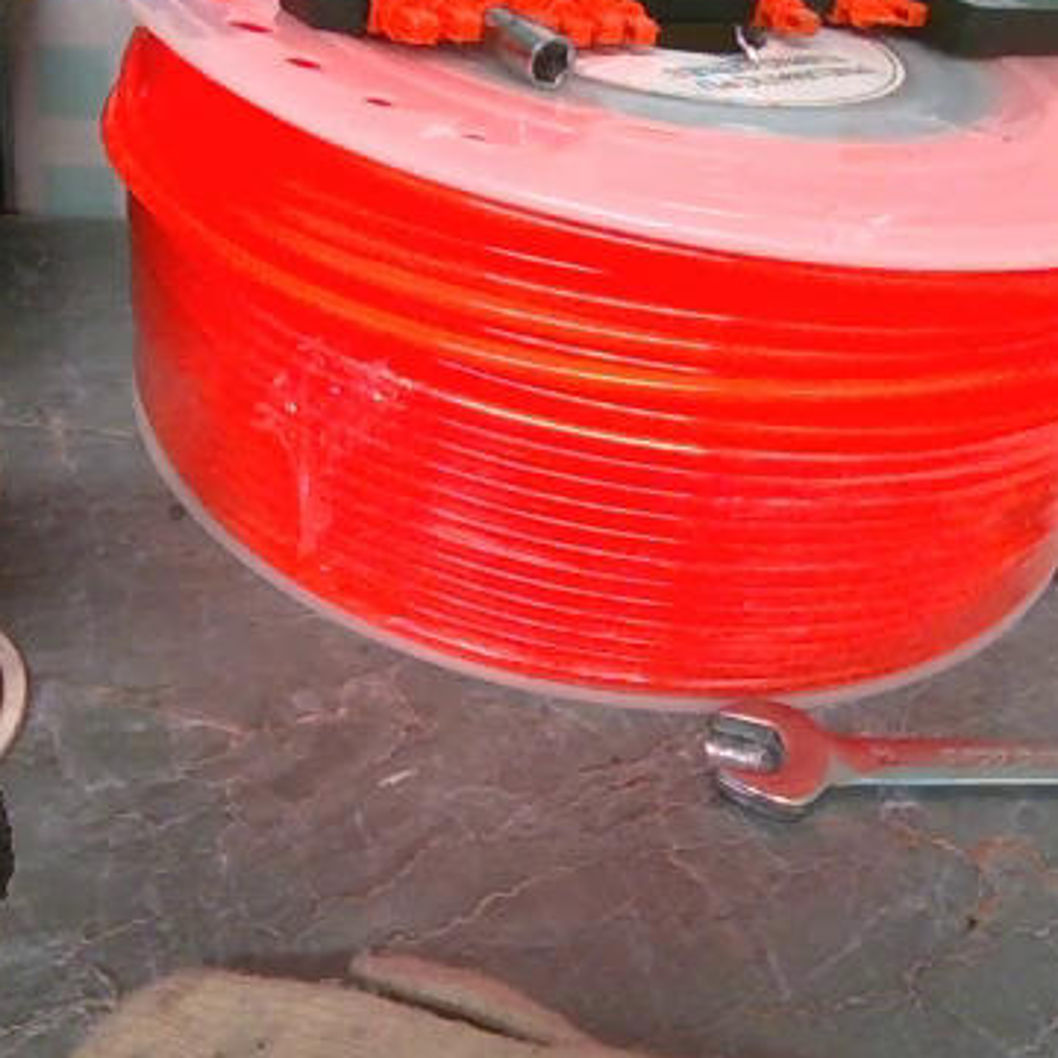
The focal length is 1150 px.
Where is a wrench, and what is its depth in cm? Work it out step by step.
Position in the image: (862, 750)
Edge pixels: (703, 747), (1012, 787)
Apparent span = √((1012 - 703)² + (787 - 747)²) = 312 px
Physical span ≈ 7.1 cm
Distance = focal length · physical span / apparent span = 1150 · 7.1 / 312 = 26.2 cm
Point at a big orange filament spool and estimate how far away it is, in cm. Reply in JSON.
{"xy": [656, 404], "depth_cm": 22.0}
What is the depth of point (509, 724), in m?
0.255
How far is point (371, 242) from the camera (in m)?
0.223
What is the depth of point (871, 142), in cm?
26.0
